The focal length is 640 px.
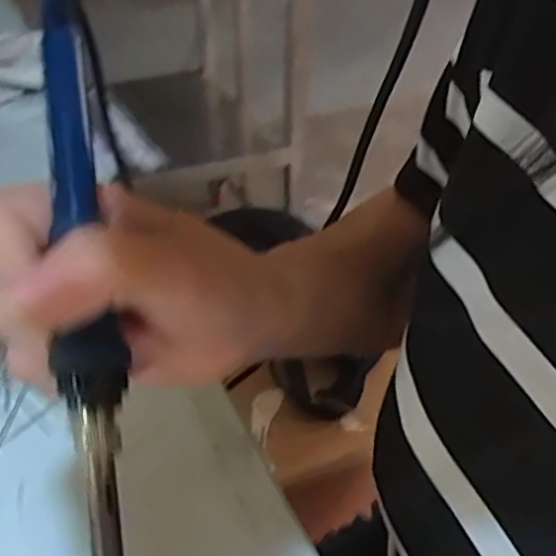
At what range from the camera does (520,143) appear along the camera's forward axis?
231 millimetres

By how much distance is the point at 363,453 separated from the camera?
0.573 metres

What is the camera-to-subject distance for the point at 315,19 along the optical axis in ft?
4.269

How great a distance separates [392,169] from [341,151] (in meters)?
0.166

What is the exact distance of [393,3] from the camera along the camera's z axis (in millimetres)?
1465

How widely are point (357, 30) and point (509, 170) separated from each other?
52.03 inches

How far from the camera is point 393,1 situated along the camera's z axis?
145.4 cm

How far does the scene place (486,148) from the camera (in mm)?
242

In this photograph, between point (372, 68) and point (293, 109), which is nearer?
point (293, 109)

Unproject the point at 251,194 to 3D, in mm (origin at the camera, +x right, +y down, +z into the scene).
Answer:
(-62, -195, 1495)

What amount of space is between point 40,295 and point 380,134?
1795 millimetres

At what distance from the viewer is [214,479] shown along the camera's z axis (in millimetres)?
265

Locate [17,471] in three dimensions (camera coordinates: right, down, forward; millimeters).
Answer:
(-109, 81, 262)

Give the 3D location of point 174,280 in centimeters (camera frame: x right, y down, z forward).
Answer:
(-3.0, 0.1, 18.7)

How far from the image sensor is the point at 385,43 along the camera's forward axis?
1.531 meters

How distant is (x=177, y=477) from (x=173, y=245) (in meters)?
0.117

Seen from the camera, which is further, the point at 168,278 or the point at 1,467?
the point at 1,467

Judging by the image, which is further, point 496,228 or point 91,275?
point 496,228

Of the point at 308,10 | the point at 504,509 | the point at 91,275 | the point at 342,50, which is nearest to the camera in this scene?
the point at 91,275

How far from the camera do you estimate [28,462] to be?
0.264 metres

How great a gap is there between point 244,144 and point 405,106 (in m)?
0.603

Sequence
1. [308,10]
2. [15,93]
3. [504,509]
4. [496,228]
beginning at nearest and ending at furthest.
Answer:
[504,509]
[496,228]
[15,93]
[308,10]

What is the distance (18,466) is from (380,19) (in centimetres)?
143.6
